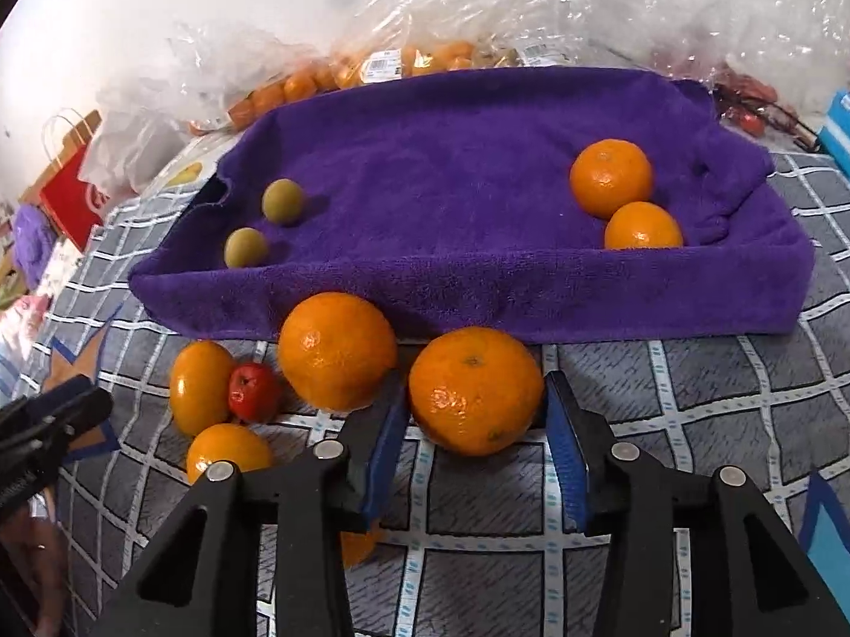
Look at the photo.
Prompt: the orange at 473,382, width
Response: 1.5 inches

Prompt: What's nearer the camera in this picture, the purple towel at 442,213 or the orange at 473,382?
Response: The orange

